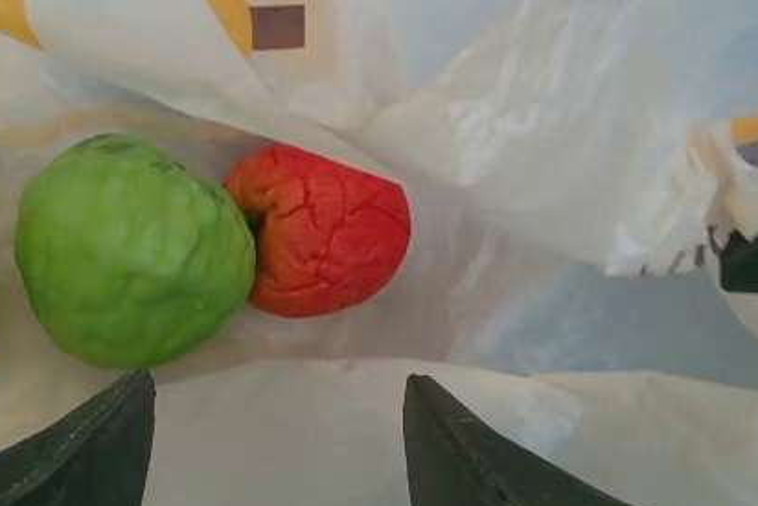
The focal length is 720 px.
### Along the camera's left-right direction, which way would the bumpy green fruit @ (133,249) have to move to get farther from the red fruit @ (330,221): left or right?
Left

### Suppose the camera faces due south. Is the bumpy green fruit @ (133,249) on the west or east side of the red fruit @ (330,221)?
East

